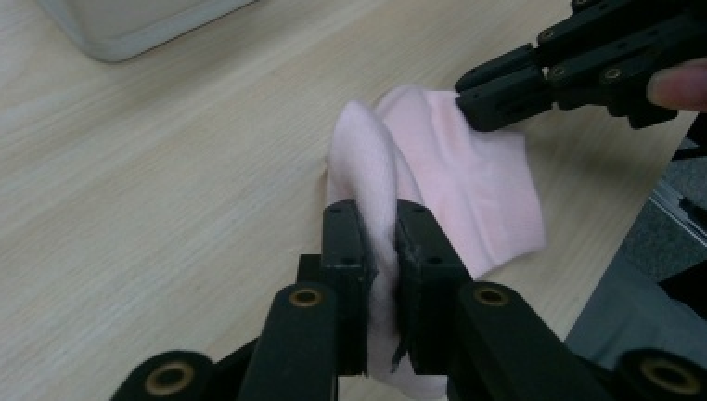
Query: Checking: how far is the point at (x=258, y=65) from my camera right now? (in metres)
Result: 0.204 m
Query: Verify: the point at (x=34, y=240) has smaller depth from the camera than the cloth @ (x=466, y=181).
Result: yes
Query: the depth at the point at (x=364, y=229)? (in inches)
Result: 3.8 in
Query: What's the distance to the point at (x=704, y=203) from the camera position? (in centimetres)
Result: 113.0 cm
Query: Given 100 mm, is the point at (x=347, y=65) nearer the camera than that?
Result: no
